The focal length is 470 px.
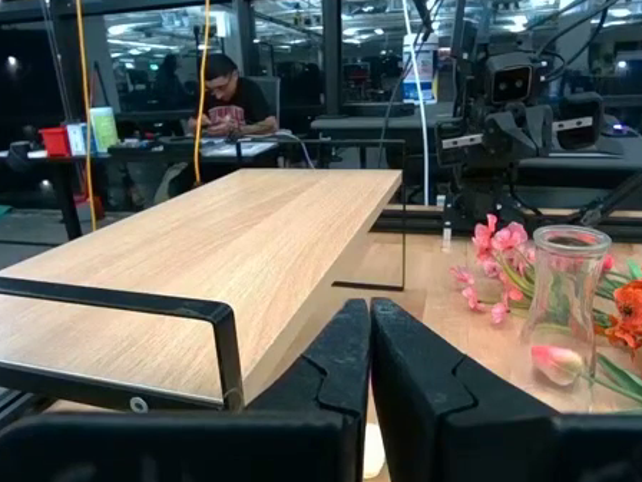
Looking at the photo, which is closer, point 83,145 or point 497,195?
point 497,195

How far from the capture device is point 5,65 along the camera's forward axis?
349.2cm

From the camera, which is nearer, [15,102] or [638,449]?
[638,449]

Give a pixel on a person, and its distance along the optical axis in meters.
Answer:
[225,95], 2.701 meters

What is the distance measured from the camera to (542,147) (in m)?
0.51

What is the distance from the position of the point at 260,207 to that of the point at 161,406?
0.25 meters

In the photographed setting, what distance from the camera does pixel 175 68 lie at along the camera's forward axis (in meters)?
3.30

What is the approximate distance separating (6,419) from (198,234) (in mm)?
215

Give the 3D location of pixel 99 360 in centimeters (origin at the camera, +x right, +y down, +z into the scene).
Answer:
(-8.6, 4.7, 18.0)

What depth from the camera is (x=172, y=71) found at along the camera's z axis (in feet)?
10.86

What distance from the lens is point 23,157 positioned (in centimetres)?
238.5

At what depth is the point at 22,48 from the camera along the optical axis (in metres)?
3.42

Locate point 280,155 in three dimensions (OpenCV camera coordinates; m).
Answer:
(-0.206, -0.431, 2.353)

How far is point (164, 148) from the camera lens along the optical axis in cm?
215.0

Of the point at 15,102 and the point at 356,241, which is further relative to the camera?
the point at 15,102

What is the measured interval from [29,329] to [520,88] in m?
0.55

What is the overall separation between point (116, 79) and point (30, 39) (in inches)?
27.17

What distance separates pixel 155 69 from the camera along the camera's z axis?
3333 millimetres
